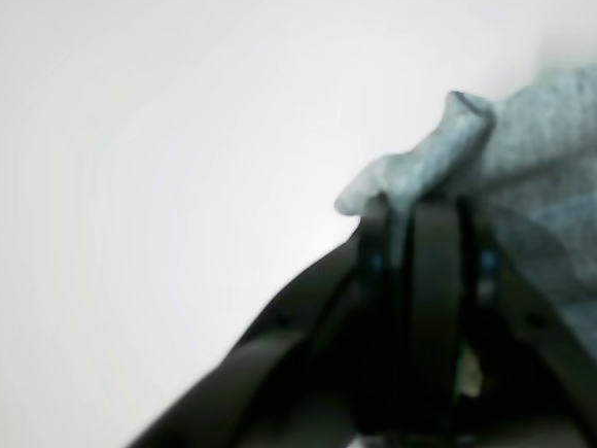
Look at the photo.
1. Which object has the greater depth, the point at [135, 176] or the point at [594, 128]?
The point at [135, 176] is further away.
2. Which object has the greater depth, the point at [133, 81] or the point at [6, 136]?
The point at [6, 136] is further away.
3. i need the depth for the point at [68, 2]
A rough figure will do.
The point at [68, 2] sits about 0.22 meters away.
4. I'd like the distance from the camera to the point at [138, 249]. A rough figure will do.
Maybe 0.22 meters.
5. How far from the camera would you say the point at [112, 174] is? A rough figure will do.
I'd say 0.22 meters.
